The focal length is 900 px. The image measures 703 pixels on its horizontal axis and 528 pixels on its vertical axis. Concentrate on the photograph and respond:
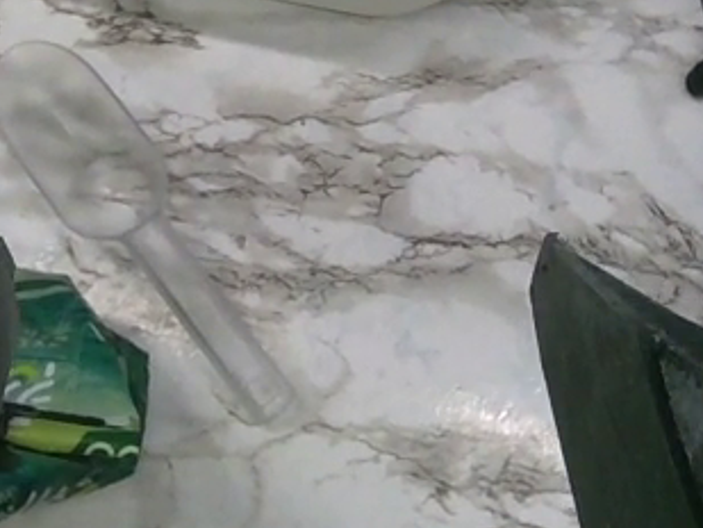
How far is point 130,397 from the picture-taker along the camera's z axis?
1.129ft

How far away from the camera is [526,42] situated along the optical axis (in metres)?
0.50

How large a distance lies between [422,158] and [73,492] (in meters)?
0.24

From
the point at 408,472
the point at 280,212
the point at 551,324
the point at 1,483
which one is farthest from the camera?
the point at 280,212

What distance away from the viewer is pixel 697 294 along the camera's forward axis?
1.525ft

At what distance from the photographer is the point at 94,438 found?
319mm

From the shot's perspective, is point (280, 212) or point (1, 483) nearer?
point (1, 483)

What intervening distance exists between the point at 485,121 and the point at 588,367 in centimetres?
37.6

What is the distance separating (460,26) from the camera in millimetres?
502

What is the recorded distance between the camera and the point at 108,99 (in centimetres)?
49.1

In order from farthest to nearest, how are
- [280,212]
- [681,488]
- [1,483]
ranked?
[280,212] → [1,483] → [681,488]

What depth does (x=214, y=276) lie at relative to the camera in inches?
18.48

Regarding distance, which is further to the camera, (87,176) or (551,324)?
(87,176)

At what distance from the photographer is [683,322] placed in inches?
4.43

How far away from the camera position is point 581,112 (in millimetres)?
489

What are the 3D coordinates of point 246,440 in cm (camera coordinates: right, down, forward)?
(-5.2, 8.5, 45.0)

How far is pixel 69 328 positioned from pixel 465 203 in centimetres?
21.7

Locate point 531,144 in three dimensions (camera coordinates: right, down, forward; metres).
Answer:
(0.097, -0.065, 0.485)

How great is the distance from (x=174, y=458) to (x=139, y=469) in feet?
0.06

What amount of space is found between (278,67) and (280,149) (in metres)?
0.05

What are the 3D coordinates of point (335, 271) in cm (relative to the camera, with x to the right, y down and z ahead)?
(-0.9, 0.3, 46.9)

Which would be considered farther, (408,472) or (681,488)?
(408,472)

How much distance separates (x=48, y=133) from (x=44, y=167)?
0.02m
